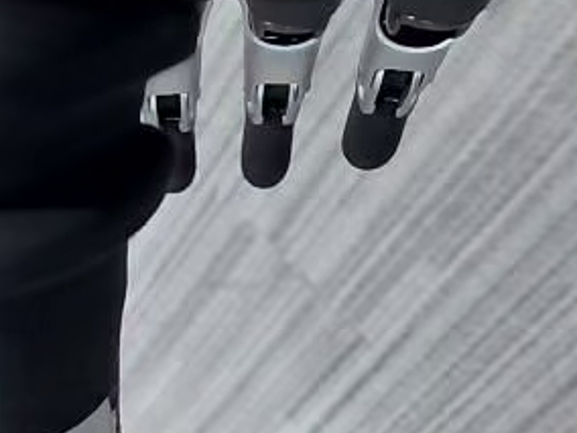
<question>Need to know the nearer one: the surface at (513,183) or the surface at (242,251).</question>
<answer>The surface at (513,183), by the look of it.</answer>
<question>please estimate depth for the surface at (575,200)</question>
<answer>About 65.1 cm from the camera.</answer>
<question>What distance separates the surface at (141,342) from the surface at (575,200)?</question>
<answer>I get 57.9 cm.</answer>
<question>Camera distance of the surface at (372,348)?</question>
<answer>70.7 cm from the camera.</answer>
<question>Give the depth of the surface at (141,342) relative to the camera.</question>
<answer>The camera is 89.5 cm from the surface at (141,342).</answer>
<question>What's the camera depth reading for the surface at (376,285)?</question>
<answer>About 72.7 cm.</answer>
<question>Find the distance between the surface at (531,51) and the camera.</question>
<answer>Its depth is about 71.2 cm.</answer>
